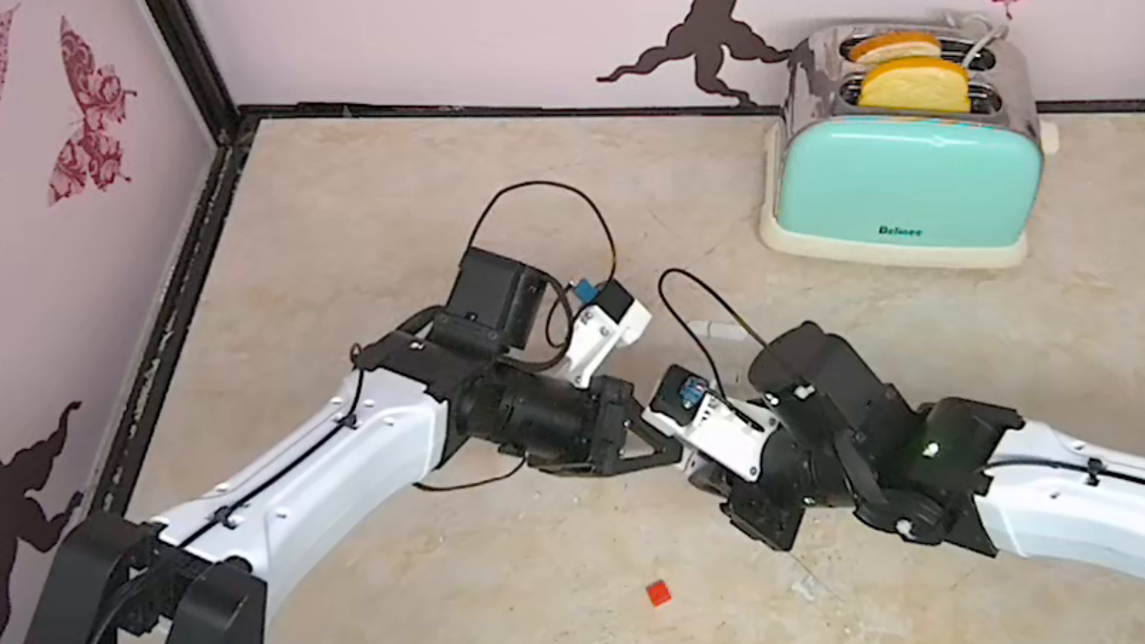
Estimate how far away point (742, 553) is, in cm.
89.4
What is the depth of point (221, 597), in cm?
43.5
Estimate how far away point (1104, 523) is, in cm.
52.4
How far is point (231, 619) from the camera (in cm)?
42.8
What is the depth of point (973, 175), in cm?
99.4
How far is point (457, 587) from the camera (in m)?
0.885
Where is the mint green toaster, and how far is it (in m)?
(893, 150), 0.983 m
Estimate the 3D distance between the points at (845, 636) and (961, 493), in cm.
34.3
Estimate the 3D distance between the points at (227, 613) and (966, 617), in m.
0.634
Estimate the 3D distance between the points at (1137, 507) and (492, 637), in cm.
54.8
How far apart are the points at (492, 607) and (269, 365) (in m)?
0.345
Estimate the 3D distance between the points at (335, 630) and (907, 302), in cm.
61.7
